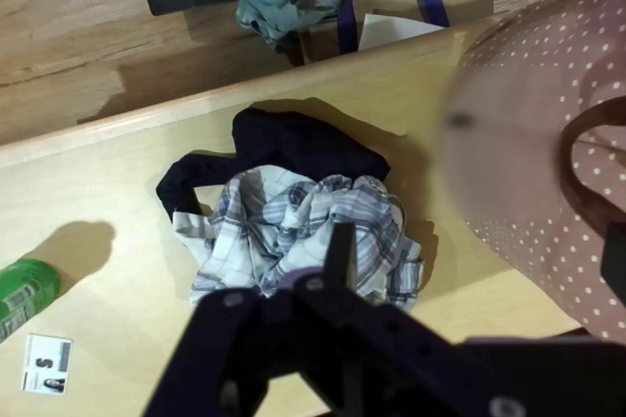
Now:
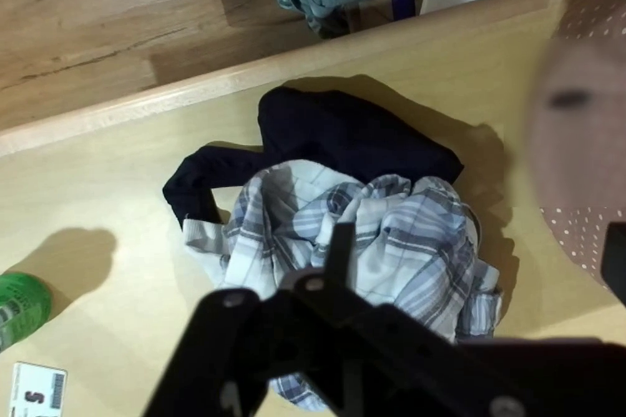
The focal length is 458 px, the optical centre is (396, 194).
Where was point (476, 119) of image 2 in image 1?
[401, 131]
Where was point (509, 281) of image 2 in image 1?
[430, 253]
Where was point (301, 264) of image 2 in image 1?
[270, 244]
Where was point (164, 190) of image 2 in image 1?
[157, 189]
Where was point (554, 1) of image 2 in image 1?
[457, 43]
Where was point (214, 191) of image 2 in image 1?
[196, 189]
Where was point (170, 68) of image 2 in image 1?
[138, 78]
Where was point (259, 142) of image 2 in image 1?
[232, 150]
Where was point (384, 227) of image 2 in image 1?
[331, 213]
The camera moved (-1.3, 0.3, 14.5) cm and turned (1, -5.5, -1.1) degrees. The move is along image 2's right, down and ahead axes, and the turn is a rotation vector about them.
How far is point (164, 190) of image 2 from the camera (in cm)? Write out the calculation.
In image 1: (157, 189)
Lens distortion: small
Without the rotation = (157, 189) rotated by (-1, 5.5, 1.1) degrees = (211, 193)
Disparity in x = 211 - 164 = 47 px
Pixels from centre = 211 - 396 = -185 px
Depth = (focal length * move right - pixels from centre * move ahead) / disparity = (458 * (-1.3) - (-185) * 14.5) / 47 = (-595.4 - (-2682.5)) / 47 = 2087.1 / 47 = 44.4 cm
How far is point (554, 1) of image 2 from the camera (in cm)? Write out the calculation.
In image 1: (457, 43)
Lens distortion: small
Without the rotation = (457, 43) rotated by (-1, 5.5, 1.1) degrees = (505, 51)
Disparity in y = 51 - 1 = 50 px
Pixels from centre = 51 - 194 = -143 px
Depth = (focal length * move down - pixels from centre * move ahead) / disparity = (458 * 0.3 - (-143) * 14.5) / 50 = (137.4 - (-2073.5)) / 50 = 2210.9 / 50 = 44.2 cm
